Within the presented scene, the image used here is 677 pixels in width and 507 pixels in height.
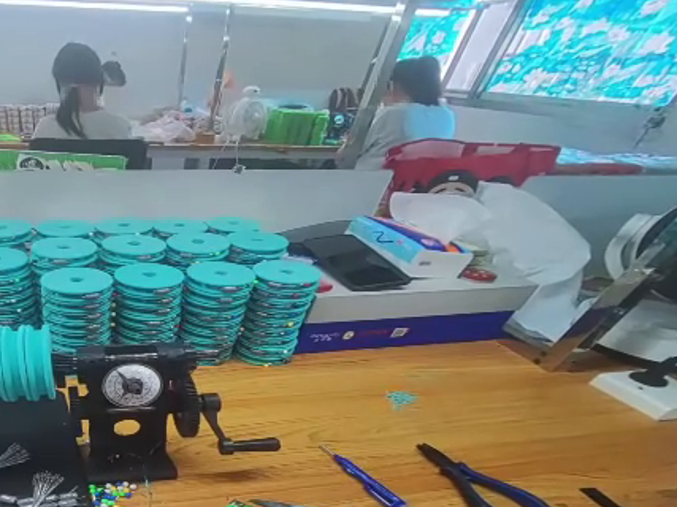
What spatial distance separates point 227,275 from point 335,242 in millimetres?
736

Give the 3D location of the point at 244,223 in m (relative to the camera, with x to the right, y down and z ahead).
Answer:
(-0.131, -0.064, 0.788)

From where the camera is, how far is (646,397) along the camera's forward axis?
791 millimetres

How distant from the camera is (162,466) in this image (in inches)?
15.74

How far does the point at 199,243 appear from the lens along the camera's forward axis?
0.648 metres

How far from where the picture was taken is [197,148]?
267.9 cm

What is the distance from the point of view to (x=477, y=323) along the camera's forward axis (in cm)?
86.2

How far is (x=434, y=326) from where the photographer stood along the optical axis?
829 mm

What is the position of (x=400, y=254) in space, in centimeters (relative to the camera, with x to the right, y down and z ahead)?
(7.5, 0.6, 78.2)

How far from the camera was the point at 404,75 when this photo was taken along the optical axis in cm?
289.0

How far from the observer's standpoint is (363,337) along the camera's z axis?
0.768 metres

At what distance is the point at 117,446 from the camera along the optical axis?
403 millimetres

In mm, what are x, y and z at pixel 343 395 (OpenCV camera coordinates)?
(18, 226, 642)
